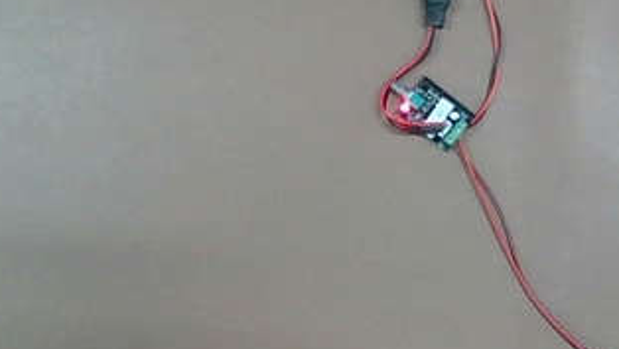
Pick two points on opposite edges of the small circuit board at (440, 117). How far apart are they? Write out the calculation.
Actual size ~ 5.0 cm
Edge pixels: (409, 93), (461, 134)
Size in the image = sqrt((461 - 409)**2 + (134 - 93)**2) = 66 px
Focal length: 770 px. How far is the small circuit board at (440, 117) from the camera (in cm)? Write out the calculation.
Distance from the camera = focal length * actual size / size in the image = 770 * 5.0 / 66 = 58.3 cm
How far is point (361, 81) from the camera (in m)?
0.580
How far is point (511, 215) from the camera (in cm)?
58.9
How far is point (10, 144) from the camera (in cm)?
58.3
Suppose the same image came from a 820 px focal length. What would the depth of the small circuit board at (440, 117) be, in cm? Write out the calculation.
Distance from the camera = focal length * actual size / size in the image = 820 * 5.0 / 66 = 62.1 cm
